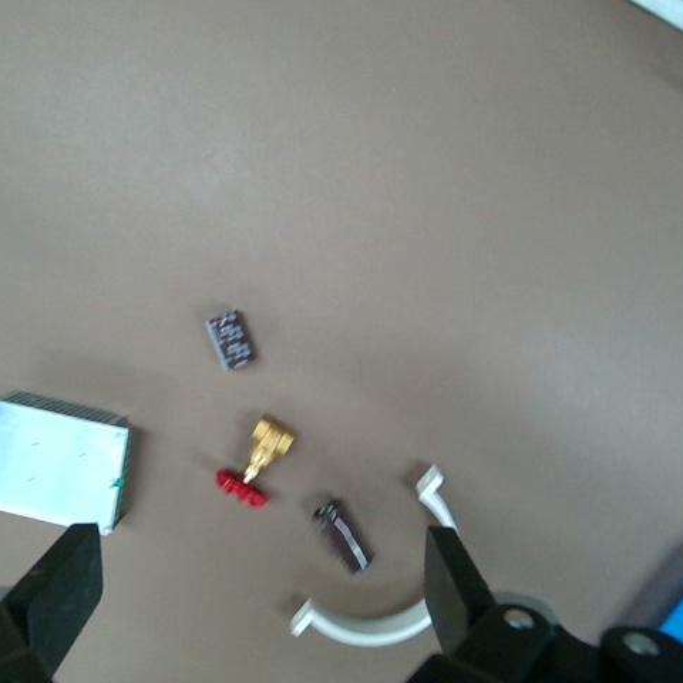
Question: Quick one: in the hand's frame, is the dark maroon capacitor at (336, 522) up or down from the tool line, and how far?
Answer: down: 12.1 cm

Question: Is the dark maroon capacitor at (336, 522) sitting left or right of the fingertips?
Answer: right

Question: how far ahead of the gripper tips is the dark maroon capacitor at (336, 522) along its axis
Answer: 31.5 cm

